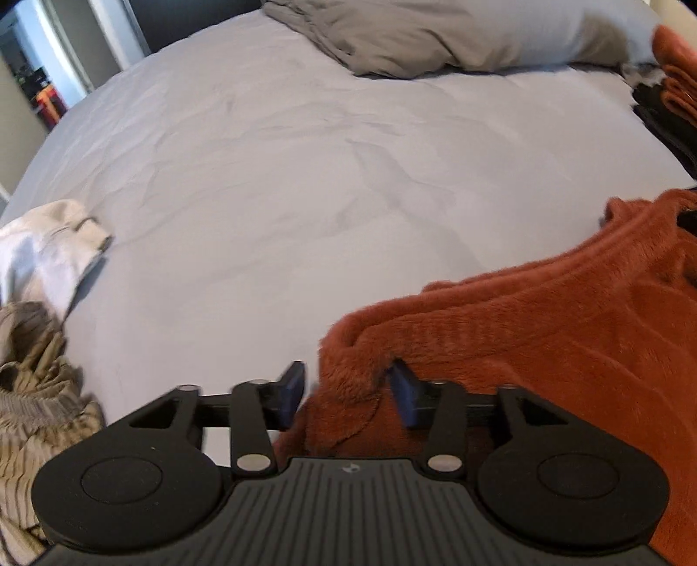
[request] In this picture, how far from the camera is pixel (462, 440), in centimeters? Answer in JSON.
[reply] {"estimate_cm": 6.8}
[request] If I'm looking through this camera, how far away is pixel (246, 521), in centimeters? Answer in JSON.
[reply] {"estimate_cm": 4.3}
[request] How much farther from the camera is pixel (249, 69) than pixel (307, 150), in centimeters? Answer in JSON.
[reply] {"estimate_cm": 14.8}
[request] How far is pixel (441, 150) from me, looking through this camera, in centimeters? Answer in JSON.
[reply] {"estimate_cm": 27.5}
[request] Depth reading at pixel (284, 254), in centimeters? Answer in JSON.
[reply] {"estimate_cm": 23.2}
